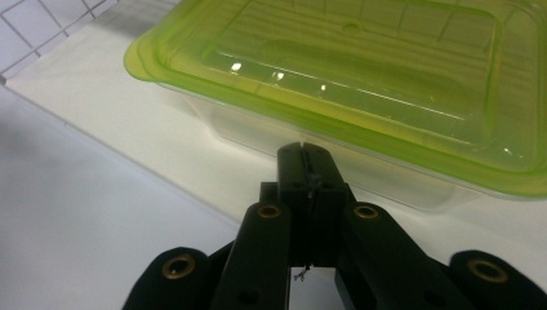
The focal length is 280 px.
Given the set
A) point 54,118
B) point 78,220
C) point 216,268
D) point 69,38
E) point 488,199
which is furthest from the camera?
point 69,38

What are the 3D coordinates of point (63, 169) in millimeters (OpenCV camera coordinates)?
(-122, 9, 162)

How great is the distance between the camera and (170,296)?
5.2cm

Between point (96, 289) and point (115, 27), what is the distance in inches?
7.19

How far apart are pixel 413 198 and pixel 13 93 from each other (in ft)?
0.816

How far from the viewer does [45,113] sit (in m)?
0.188

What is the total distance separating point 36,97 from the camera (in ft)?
0.577

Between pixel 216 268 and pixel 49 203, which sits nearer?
pixel 216 268

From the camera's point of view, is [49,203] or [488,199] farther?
[49,203]

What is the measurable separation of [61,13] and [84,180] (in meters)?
0.132

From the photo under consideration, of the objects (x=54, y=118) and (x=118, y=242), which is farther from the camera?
(x=54, y=118)

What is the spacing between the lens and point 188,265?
59 millimetres

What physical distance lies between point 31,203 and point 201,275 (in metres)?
0.151

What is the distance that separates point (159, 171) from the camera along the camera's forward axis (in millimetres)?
141

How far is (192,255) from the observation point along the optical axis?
0.061 m

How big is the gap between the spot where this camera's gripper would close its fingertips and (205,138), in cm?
6.0

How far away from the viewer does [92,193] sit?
0.153m

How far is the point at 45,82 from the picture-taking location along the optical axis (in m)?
0.183

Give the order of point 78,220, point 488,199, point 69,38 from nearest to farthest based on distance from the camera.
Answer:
point 488,199
point 78,220
point 69,38

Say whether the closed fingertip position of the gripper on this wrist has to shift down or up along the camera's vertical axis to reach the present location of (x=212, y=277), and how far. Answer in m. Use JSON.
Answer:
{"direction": "down", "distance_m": 0.019}

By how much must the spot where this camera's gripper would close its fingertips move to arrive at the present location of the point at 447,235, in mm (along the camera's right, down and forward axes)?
(62, 27, 1)

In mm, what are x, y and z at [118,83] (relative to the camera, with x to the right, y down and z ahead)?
(-99, -45, 178)

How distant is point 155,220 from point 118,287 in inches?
1.30

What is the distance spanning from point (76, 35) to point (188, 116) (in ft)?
0.430

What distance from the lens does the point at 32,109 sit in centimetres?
19.1

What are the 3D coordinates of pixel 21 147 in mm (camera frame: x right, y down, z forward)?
(-156, -4, 173)

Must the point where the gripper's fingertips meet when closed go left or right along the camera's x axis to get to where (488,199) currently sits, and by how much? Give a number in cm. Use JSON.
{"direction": "right", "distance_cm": 8.4}
